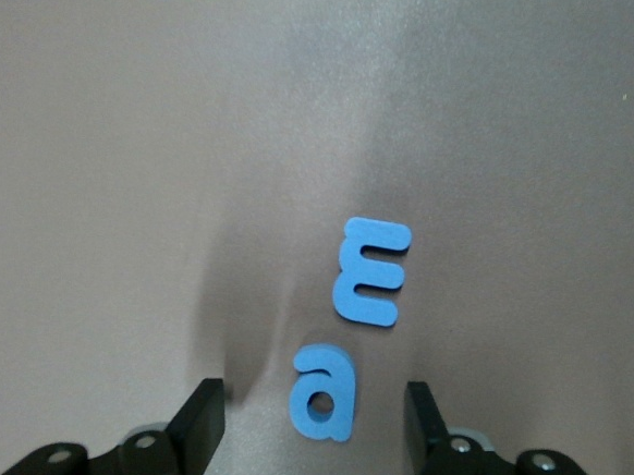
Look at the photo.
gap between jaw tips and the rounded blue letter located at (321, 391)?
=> 1.2 centimetres.
